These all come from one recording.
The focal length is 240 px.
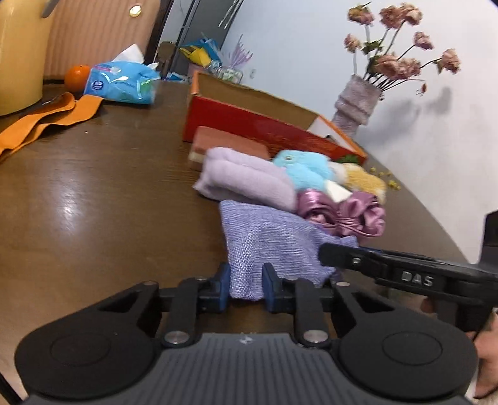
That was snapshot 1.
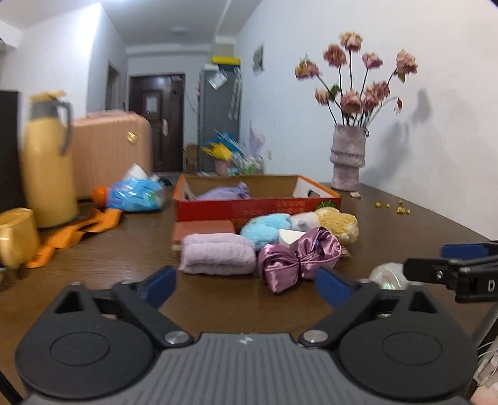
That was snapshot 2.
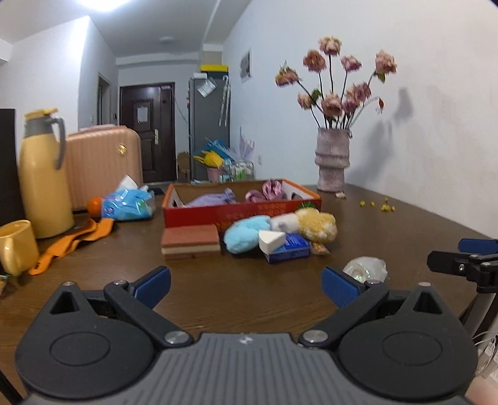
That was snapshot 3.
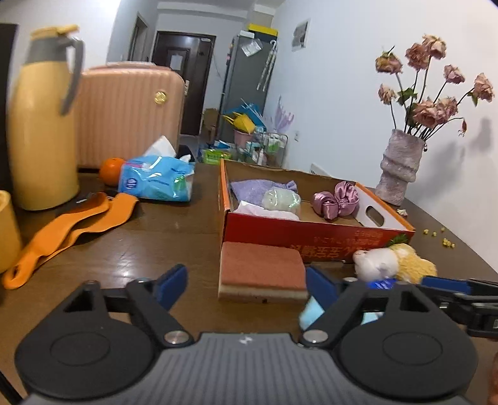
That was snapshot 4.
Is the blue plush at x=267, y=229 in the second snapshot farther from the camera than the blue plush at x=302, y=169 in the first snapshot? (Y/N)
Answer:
Y
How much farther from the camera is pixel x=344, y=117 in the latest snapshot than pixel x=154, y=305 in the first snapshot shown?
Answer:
1.227 metres
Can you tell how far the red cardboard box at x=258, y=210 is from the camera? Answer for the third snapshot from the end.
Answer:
0.426 metres
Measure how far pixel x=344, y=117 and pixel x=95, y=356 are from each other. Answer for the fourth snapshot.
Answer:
1.520 metres
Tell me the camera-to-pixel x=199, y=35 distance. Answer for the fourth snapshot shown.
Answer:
3.647 metres
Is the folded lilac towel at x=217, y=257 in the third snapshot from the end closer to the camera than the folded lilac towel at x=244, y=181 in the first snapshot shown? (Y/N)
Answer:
N
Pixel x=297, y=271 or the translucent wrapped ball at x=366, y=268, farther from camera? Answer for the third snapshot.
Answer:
pixel x=297, y=271
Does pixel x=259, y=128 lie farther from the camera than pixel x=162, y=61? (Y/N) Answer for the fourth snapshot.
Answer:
N
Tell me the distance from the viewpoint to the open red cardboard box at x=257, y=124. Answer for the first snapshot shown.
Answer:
0.307 metres
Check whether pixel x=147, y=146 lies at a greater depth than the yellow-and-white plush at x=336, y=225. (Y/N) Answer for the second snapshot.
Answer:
Y
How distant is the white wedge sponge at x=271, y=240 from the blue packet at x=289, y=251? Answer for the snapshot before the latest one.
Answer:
0.042 metres
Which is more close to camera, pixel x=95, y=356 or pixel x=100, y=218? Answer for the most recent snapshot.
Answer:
pixel x=95, y=356
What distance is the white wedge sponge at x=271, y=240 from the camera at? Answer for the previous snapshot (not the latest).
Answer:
0.352 metres
